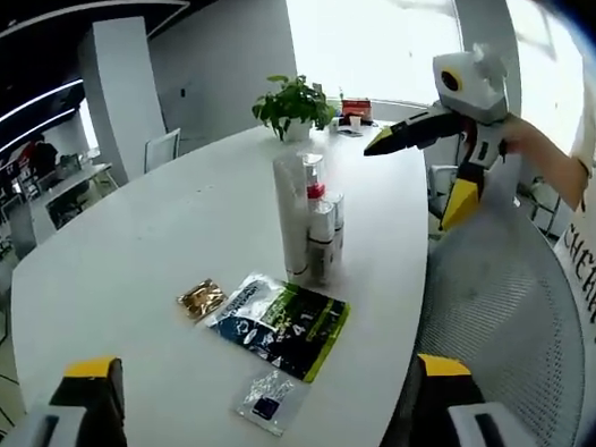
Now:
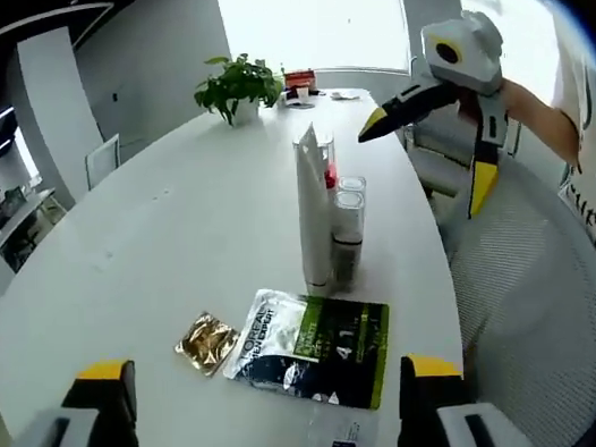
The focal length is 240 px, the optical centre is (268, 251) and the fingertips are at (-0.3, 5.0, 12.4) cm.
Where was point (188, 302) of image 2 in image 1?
[199, 270]
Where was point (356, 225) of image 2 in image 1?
[326, 227]
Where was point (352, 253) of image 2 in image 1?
[323, 251]
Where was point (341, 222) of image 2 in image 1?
[314, 224]
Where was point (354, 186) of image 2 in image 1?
[333, 198]
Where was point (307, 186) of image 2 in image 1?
[282, 192]
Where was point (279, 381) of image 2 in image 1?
[242, 337]
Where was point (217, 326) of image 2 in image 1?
[213, 290]
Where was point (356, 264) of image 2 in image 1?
[327, 262]
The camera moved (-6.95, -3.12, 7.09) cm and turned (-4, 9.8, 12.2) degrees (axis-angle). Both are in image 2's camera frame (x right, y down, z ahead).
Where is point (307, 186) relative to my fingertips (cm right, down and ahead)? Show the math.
Match in image 1: (282, 192)
Lens distortion: small
Corrected for the turn = (282, 192) rotated by (4, -9.8, -12.2) degrees = (226, 176)
Disparity in x = 226 − 307 = -81 px
Pixels from centre = 226 − 268 = -42 px
Depth = (focal length × move right − pixels from centre × move ahead) / disparity = (240 × (-6.95) − (-42) × 7.09) / (-81) = (-1668 − (-297.78)) / (-81) = -1370.22 / (-81) = 16.9 cm
Right of the camera ≈ 2.9 cm
Down from the camera ≈ -4.8 cm
Offset = (right, down, depth) − fingertips = (2.9, -4.8, 16.9) − (-0.3, 5.0, 12.4) = (3.2, -9.8, 4.5) cm
Between the fingers? no
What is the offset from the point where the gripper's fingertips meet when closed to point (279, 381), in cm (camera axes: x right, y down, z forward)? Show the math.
Match in image 1: (242, 337)
Lens distortion: significant, but it mostly cancels in the depth
Corrected for the turn = (242, 337) rotated by (4, -9.8, -12.2) degrees = (218, 329)
Disparity in x = 218 − 279 = -61 px
Pixels from centre = 218 − 268 = -50 px
Depth = (focal length × move right − pixels from centre × move ahead) / disparity = (240 × (-6.95) − (-50) × 7.09) / (-61) = (-1668 − (-354.5)) / (-61) = -1313.5 / (-61) = 21.5 cm
Right of the camera ≈ 1.1 cm
Down from the camera ≈ 13.0 cm
Offset = (right, down, depth) − fingertips = (1.1, 13.0, 21.5) − (-0.3, 5.0, 12.4) = (1.4, 8.0, 9.1) cm
Between the fingers? no
